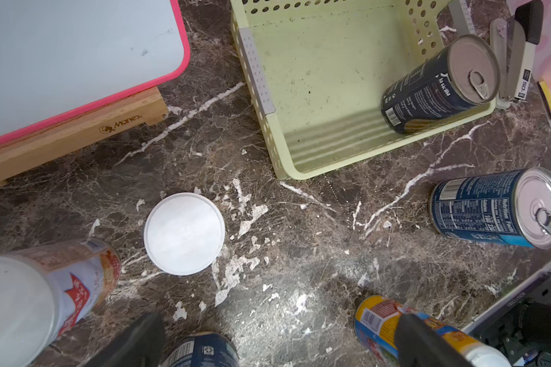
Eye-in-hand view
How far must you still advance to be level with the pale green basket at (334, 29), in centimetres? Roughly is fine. 35
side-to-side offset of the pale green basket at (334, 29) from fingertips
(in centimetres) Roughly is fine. right 8
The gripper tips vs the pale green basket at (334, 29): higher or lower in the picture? lower
